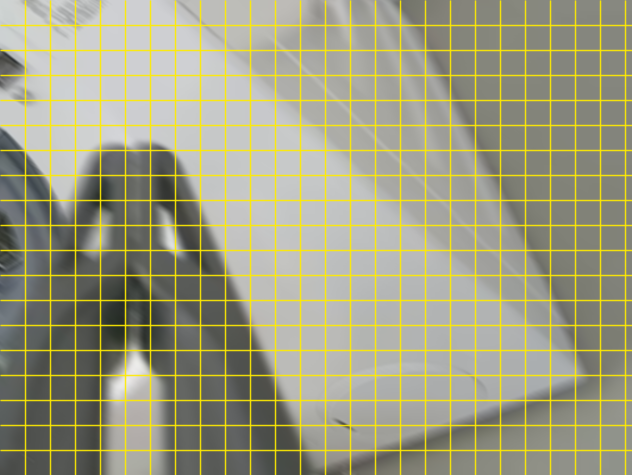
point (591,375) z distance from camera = 0.61 metres
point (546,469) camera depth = 0.60 metres
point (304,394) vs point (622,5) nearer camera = point (304,394)
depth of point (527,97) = 0.77 metres
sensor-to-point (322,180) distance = 0.39 metres
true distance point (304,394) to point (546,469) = 0.18 metres
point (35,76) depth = 0.33 metres
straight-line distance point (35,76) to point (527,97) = 0.56 metres
